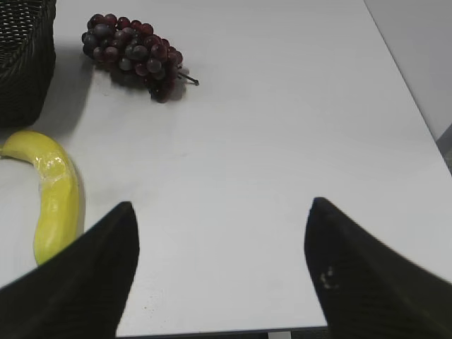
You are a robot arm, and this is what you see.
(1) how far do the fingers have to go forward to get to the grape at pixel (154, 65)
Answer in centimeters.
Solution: 33 centimeters.
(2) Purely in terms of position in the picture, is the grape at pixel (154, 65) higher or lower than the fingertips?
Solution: Higher.
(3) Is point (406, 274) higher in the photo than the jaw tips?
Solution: No.
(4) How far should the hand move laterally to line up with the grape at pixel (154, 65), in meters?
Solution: 0.08 meters left.
